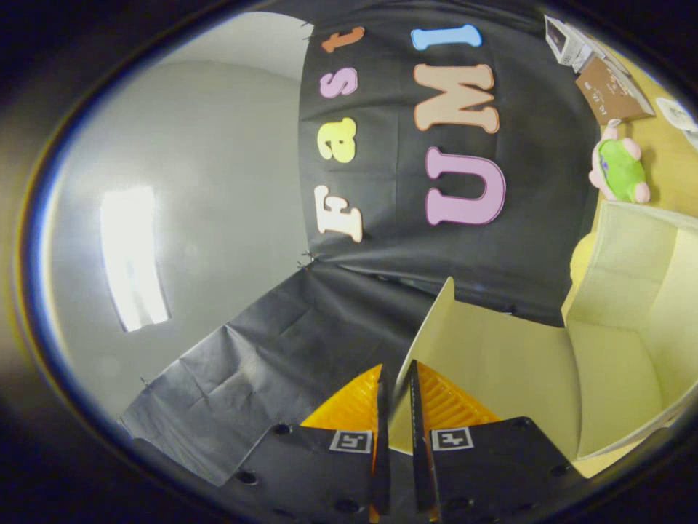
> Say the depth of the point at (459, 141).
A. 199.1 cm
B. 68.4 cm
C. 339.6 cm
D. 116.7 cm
B.
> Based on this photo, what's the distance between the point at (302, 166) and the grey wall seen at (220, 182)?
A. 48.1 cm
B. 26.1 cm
A.
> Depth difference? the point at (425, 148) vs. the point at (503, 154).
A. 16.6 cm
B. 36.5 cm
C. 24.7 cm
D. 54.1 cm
A.
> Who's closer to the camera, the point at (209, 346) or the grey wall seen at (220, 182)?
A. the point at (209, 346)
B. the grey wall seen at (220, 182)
A.
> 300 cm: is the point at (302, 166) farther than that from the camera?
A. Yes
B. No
B.
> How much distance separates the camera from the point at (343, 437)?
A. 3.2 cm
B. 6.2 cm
B.
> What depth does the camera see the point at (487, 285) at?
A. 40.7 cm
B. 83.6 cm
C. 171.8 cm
B.
